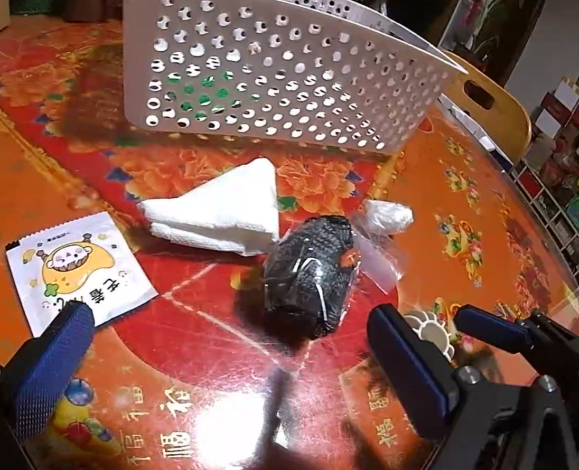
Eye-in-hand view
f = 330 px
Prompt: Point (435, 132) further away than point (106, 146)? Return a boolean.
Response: True

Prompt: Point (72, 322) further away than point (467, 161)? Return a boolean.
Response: False

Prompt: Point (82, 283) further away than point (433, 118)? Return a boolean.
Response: False

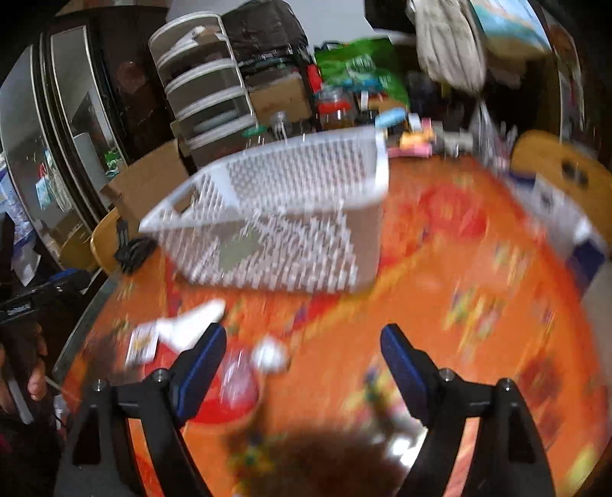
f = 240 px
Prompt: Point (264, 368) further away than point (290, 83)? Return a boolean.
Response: False

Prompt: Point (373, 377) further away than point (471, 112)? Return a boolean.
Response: False

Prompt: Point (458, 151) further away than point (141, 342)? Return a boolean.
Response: True

